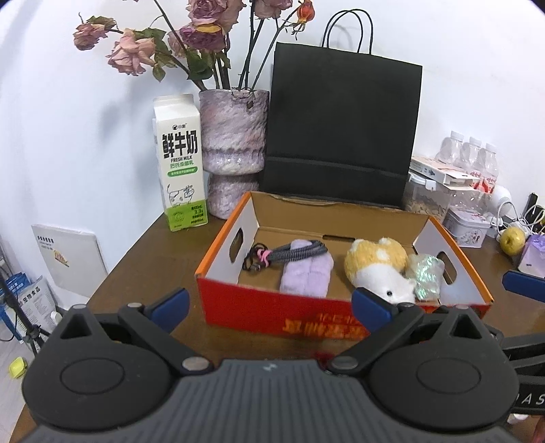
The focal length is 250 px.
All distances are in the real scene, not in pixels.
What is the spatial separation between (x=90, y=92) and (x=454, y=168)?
0.879m

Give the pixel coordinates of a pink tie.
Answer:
(263, 255)

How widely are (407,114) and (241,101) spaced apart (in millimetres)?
268

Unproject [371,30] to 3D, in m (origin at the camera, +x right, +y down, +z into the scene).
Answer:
(0.200, -0.389, 0.360)

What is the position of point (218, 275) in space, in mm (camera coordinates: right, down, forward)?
(-55, 52, 264)

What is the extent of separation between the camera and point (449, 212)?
17.32 inches

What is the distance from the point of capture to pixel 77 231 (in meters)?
0.669

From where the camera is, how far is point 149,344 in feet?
0.214

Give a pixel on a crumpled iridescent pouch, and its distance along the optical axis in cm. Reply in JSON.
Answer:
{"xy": [424, 276], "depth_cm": 27.3}

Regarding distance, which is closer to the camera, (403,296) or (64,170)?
(403,296)

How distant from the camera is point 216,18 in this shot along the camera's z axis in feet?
0.762

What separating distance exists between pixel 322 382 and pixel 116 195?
2.315 feet

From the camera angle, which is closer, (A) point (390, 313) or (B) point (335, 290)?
(A) point (390, 313)

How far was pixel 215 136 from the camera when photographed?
1.264 feet

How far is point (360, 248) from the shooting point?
0.304 metres

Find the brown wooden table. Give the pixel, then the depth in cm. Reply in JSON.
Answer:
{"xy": [153, 266], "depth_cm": 33.9}

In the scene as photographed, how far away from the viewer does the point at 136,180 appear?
570 millimetres

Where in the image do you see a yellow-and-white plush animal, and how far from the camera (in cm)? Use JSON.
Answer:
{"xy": [378, 269], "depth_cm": 27.8}

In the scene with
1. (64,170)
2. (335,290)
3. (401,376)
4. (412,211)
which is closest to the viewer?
(401,376)

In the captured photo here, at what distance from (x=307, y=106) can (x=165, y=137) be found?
227 millimetres

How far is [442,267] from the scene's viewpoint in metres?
0.269

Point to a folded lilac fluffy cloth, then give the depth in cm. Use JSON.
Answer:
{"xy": [306, 276], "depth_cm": 28.5}
